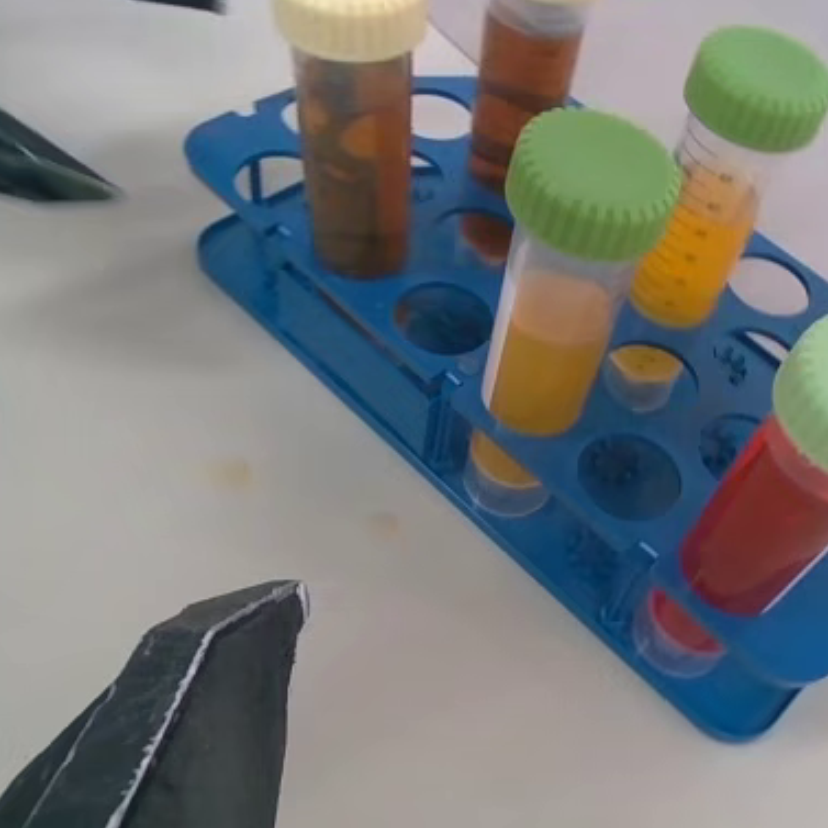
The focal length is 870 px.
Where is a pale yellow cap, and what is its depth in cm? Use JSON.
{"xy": [328, 23], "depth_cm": 19.0}
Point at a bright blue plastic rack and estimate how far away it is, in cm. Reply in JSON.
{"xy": [396, 345], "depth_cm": 23.8}
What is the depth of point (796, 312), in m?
0.292
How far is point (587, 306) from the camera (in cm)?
19.5
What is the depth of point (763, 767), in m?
0.242
